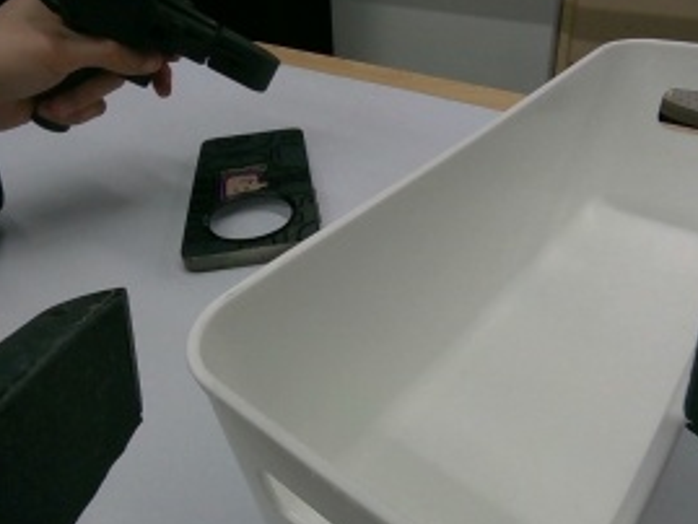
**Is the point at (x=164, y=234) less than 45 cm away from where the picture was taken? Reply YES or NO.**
YES

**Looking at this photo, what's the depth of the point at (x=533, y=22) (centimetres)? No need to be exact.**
145

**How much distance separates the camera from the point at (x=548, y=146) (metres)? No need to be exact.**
0.26

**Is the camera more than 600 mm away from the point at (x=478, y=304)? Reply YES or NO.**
NO

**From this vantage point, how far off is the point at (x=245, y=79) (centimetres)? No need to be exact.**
36

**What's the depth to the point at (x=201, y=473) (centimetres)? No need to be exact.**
21

